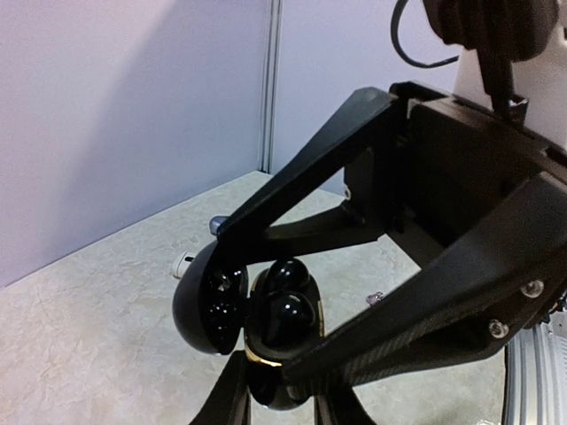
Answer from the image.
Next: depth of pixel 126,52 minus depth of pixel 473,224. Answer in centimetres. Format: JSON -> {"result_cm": 37.1}
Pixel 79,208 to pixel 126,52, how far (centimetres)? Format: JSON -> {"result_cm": 30.4}
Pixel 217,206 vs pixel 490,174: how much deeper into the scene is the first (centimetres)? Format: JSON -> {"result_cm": 59.8}
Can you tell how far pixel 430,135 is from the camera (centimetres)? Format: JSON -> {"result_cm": 9.4}
